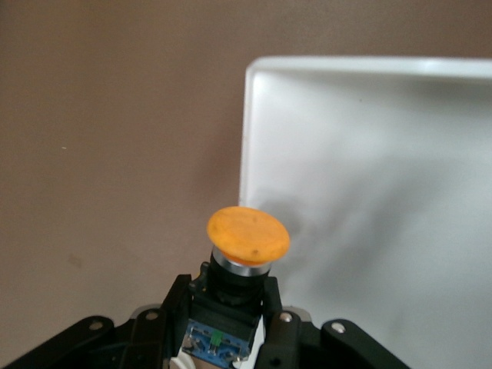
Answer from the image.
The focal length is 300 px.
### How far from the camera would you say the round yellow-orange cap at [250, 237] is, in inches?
5.5

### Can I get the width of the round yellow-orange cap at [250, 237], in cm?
4.0

